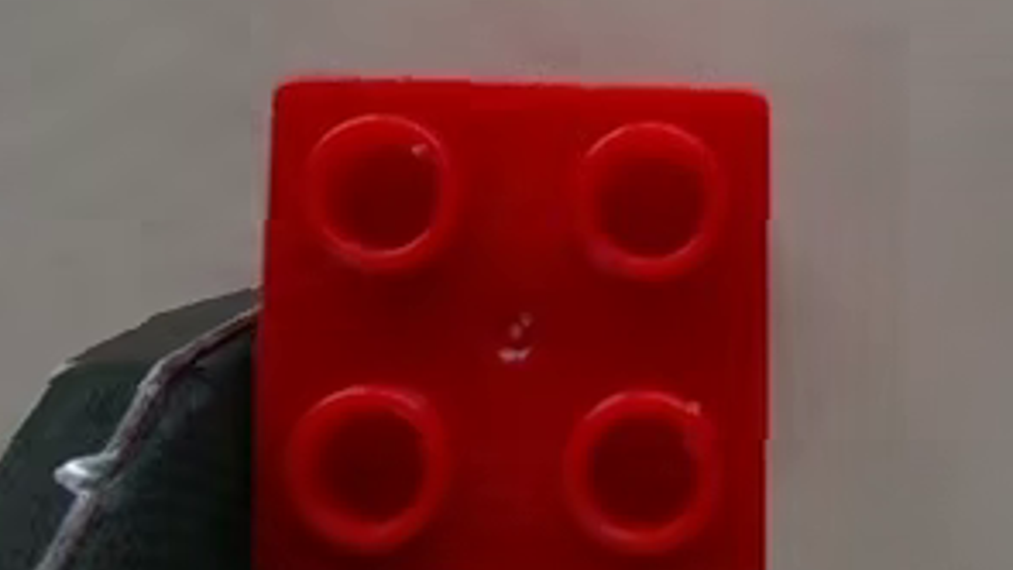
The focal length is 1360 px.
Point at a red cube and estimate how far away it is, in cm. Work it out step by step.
Position in the image: (520, 341)
Opposite edges: (259, 331), (767, 339)
Span in pixels = sqrt((767 - 259)**2 + (339 - 331)**2) = 508 px
True span ~ 3.2 cm
Distance from the camera = focal length * true span / span in pixels = 1360 * 3.2 / 508 = 8.6 cm
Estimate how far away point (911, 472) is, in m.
0.110
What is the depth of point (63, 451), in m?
0.069
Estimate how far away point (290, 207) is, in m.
0.084
